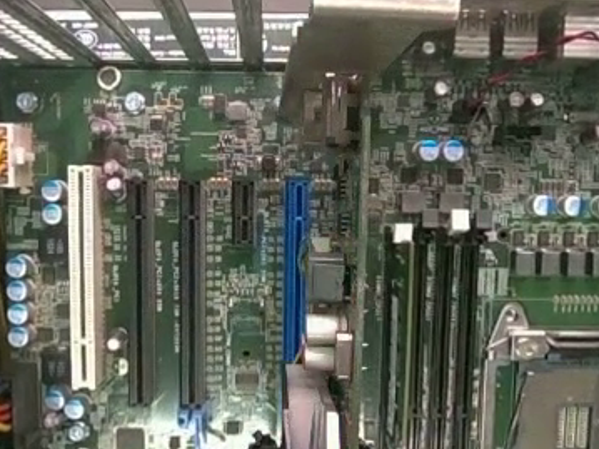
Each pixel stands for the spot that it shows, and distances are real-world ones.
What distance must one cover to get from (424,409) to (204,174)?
0.130 m

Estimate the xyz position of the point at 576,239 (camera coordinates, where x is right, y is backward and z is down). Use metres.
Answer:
(0.111, -0.267, 0.006)

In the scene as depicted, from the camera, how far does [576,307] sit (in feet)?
0.880

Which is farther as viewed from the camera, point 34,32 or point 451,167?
point 451,167

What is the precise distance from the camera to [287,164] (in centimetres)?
26.1

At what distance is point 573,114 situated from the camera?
0.264 meters

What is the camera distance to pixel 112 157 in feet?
0.843

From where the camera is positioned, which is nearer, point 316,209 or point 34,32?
point 34,32

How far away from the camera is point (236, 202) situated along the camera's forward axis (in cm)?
25.1

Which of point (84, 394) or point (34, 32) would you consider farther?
point (84, 394)

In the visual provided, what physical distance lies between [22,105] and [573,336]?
23.6cm

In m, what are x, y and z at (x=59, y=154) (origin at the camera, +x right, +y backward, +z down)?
(-0.094, -0.256, -0.027)

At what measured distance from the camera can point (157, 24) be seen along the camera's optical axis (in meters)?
0.196

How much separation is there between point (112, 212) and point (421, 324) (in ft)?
0.427

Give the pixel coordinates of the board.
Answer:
(583, 187)

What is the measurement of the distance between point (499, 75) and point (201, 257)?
137 millimetres

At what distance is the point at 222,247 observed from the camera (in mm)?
260

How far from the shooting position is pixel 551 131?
26.4cm
